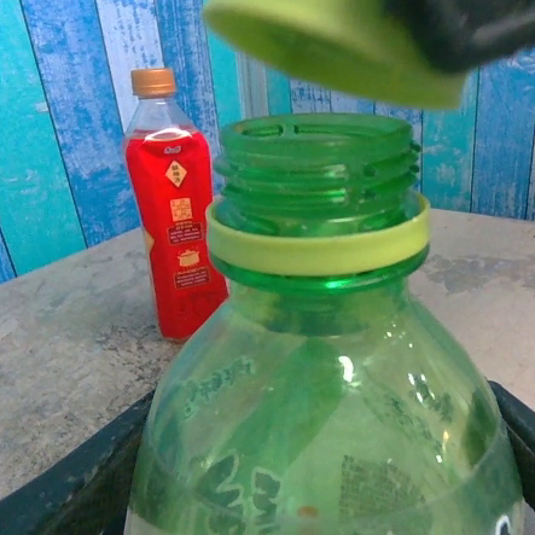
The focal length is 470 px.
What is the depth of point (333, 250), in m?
0.06
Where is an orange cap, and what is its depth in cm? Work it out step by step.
Location: (152, 81)
Edges: (132, 84), (174, 82)
Span in the image = √((174 - 132)² + (84 - 82)²) = 42 px
True span ≈ 2.9 cm
Distance = focal length · true span / span in the image = 470 · 2.9 / 42 = 32.5 cm
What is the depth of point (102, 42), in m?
0.61
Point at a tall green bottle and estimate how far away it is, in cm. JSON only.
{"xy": [320, 378], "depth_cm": 6.0}
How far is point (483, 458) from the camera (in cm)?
6.4
